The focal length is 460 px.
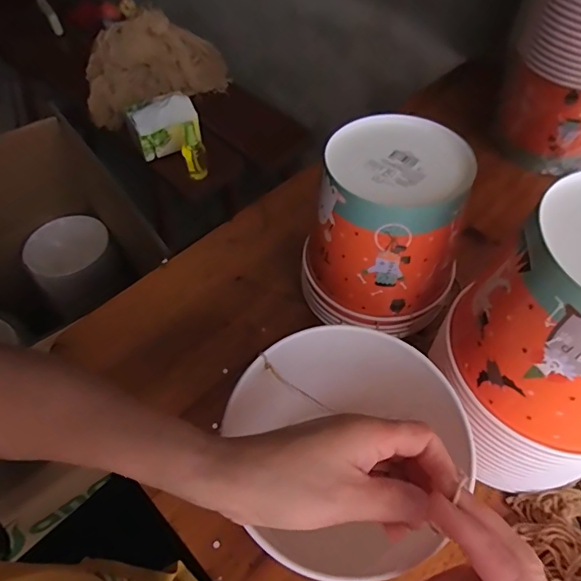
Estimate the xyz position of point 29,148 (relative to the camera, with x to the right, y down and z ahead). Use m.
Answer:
(-0.448, -0.243, 0.786)

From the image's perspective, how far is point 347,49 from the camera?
1033 mm

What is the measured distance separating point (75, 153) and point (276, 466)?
805 mm

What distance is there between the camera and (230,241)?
57.9cm

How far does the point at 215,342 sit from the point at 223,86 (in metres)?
0.859

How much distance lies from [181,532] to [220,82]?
103.6 centimetres

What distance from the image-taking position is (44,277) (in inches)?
33.87

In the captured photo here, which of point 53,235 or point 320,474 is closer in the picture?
point 320,474

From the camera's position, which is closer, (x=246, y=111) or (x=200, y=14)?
(x=246, y=111)

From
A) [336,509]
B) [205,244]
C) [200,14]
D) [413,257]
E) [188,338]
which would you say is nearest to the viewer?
[336,509]

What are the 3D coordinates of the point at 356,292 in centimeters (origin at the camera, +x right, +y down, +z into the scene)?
(6.4, 0.2, 44.0)

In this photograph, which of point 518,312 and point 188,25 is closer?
point 518,312

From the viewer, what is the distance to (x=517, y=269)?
0.947ft

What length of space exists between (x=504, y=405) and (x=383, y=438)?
0.422 feet

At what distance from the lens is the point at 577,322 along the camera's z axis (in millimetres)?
254

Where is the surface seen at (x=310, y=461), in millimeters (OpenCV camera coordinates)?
(10, 87, 234)

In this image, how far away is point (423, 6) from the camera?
2.720 ft

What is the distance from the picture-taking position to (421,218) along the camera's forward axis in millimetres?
378

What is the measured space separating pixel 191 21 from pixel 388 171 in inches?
41.46

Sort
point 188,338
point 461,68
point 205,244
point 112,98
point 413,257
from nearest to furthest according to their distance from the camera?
point 413,257 → point 188,338 → point 205,244 → point 461,68 → point 112,98

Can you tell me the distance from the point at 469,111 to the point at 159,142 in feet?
1.925

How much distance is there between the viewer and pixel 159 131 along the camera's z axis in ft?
2.986

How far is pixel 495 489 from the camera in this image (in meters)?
0.408
